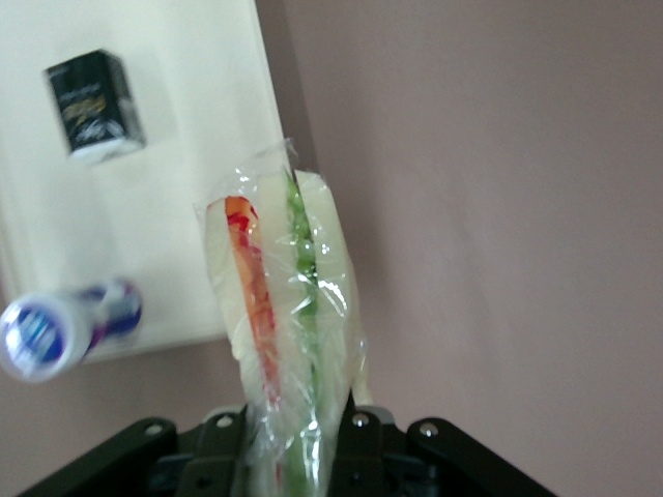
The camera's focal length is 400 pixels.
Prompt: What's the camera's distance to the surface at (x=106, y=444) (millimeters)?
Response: From the viewpoint of this photo, the surface at (x=106, y=444) is 100 mm away.

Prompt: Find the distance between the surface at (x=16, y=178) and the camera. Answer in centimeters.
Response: The camera sees the surface at (x=16, y=178) at a depth of 34.4 cm.

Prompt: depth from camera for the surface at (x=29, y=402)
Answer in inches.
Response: The distance from the camera to the surface at (x=29, y=402) is 14.3 in.

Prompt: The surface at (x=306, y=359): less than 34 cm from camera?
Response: yes

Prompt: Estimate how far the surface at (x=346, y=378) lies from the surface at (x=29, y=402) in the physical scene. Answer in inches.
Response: The 3D distance between the surface at (x=29, y=402) and the surface at (x=346, y=378) comes to 14.7 in.

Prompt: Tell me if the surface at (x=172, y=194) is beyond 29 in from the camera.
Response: no

